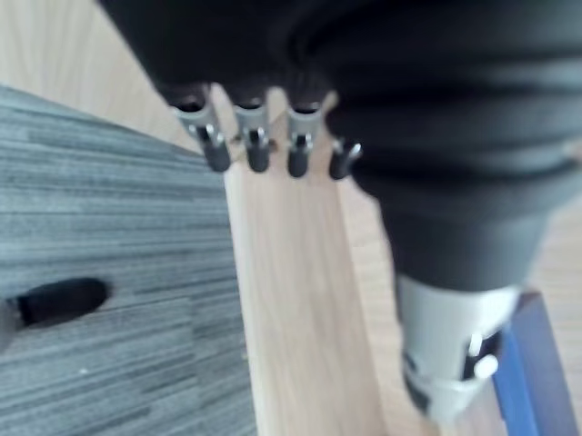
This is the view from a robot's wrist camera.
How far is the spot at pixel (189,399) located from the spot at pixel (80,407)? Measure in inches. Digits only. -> 7.1
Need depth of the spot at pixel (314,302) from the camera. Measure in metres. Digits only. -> 0.698
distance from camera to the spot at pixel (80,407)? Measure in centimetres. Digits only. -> 44.5
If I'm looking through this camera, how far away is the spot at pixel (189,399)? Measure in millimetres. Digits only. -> 546
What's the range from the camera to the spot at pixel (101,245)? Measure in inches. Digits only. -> 20.2
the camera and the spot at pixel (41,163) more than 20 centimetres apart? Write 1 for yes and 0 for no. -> 1
